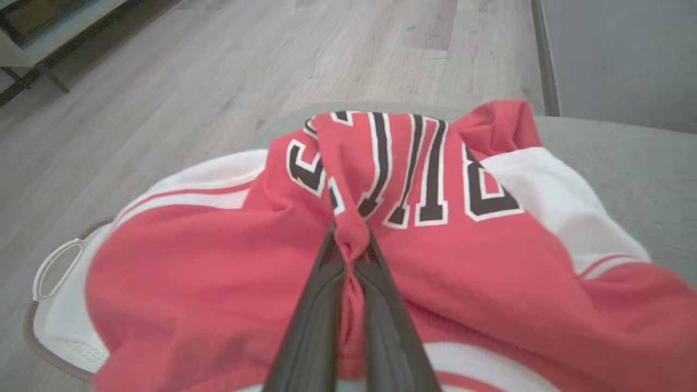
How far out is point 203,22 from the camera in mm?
1235

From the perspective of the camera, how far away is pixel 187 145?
2.611ft

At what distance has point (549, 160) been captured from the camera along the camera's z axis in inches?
5.40

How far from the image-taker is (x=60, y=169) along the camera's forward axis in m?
0.810

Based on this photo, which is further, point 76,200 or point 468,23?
point 468,23

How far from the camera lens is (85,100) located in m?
1.003

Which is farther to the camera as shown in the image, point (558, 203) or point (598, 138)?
point (598, 138)

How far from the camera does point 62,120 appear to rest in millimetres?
951

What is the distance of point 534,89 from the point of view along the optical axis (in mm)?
750

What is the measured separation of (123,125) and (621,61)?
1294mm

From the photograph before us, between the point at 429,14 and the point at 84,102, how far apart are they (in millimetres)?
1400

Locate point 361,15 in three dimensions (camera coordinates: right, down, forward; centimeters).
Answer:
(5.1, -79.9, 108.3)

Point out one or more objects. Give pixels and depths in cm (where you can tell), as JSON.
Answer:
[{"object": "grey sofa cushion", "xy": [626, 179], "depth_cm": 16.2}, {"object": "white basket", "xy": [60, 326]}, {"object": "red jersey", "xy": [218, 261]}]

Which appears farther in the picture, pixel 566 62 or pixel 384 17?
pixel 384 17

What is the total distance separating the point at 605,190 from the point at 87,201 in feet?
3.490

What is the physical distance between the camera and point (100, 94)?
3.320 ft

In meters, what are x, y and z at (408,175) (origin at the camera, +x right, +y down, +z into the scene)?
(0.026, -0.014, 0.115)

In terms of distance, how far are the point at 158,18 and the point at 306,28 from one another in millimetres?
897
